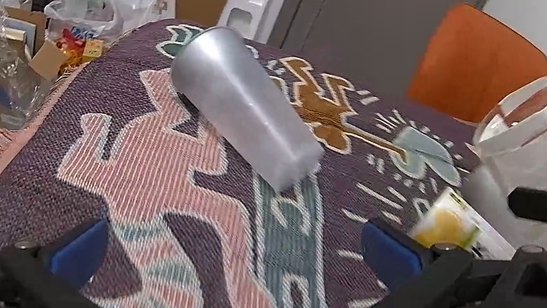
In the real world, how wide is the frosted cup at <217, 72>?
0.066 m
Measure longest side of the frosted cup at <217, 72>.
0.158 m
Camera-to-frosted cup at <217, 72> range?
0.352 m
